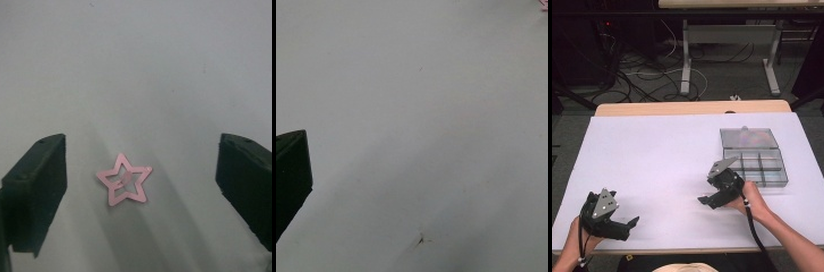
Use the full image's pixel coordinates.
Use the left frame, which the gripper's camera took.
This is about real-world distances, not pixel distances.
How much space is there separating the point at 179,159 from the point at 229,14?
4.77 inches

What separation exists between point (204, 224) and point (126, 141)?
6.0cm

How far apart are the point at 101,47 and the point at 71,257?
0.439 feet

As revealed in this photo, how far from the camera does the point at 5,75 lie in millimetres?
162

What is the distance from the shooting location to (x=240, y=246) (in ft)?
0.41

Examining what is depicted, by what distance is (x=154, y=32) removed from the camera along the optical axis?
179 mm

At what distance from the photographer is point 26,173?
0.07 meters

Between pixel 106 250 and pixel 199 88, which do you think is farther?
pixel 199 88

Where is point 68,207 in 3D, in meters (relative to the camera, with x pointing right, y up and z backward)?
(-0.036, -0.038, -0.129)

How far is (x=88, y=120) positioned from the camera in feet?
0.49

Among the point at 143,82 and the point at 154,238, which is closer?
the point at 154,238

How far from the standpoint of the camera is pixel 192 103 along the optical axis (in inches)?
6.14

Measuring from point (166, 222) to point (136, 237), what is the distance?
1.7 centimetres

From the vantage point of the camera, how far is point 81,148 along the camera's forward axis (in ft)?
0.47

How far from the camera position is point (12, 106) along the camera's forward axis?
0.502ft

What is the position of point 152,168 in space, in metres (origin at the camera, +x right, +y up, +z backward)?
(0.009, -0.018, -0.138)
